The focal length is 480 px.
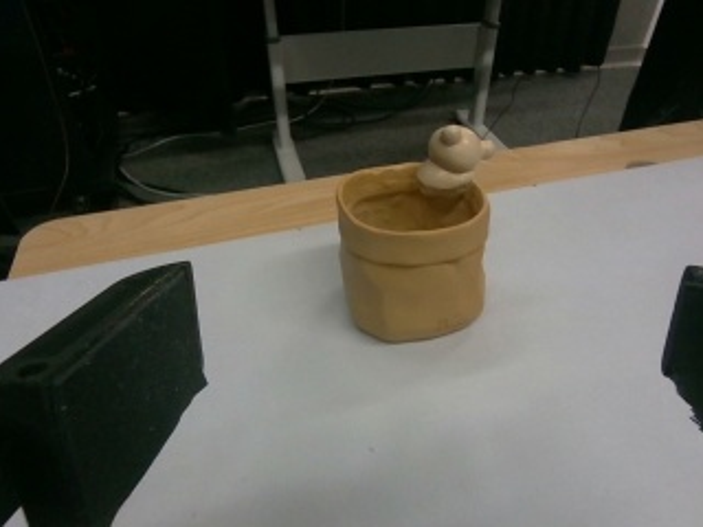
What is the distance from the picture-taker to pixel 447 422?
0.761 ft

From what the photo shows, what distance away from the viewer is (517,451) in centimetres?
21.8

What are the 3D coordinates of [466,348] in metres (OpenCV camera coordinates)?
(0.065, 0.048, 0.266)

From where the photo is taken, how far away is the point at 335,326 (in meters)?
0.283

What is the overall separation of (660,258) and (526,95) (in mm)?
2038

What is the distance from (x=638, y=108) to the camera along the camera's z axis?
1305 millimetres

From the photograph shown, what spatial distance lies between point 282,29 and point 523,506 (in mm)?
1743

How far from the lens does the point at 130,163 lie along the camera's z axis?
177.5 centimetres

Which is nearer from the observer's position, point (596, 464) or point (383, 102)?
point (596, 464)

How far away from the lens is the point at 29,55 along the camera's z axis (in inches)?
41.24

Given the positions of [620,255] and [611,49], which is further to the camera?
[611,49]

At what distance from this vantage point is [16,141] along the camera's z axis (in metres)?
1.141

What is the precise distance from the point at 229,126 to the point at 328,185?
1.327 m

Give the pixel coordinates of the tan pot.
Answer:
[414, 264]

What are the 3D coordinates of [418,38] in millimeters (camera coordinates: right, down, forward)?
(226, -755, 1584)

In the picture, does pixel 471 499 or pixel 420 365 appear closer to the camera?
pixel 471 499

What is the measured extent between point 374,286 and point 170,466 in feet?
0.411

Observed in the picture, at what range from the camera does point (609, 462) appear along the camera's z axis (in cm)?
21.2
